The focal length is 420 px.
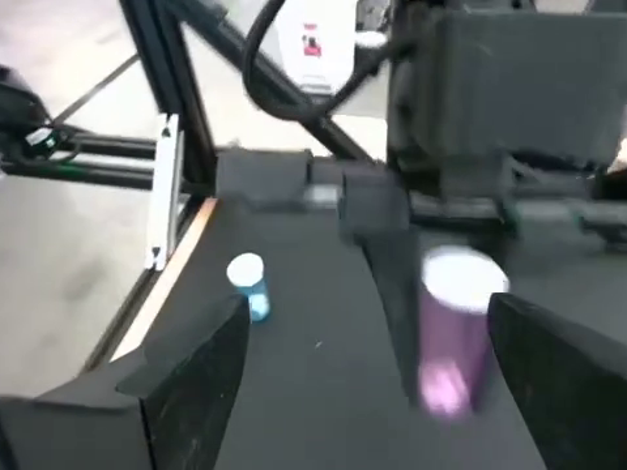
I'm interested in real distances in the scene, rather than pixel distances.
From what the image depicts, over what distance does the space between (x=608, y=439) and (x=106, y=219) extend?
185.2 centimetres

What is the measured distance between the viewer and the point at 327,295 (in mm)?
386

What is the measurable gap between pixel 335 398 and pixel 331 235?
0.169 m

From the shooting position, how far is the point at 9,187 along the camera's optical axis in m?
1.888

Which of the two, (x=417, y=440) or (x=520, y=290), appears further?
(x=520, y=290)

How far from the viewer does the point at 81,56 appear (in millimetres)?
2782

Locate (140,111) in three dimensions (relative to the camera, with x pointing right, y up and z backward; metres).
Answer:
(-0.913, 0.653, -2.262)

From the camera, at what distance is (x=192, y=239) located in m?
0.448

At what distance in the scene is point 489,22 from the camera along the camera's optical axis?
0.334 feet

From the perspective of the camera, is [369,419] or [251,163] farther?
[369,419]

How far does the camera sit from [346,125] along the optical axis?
22.32 inches

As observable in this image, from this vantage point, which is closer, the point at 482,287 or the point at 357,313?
the point at 482,287

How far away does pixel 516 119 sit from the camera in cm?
10.9

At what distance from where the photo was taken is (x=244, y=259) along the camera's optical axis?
1.118ft

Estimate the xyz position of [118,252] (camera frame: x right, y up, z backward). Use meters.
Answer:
(-0.715, -0.065, -1.570)

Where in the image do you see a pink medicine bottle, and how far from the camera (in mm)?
(452, 334), 150 mm

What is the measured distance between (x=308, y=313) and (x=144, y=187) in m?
0.267

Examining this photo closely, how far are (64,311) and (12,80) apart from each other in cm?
113.2
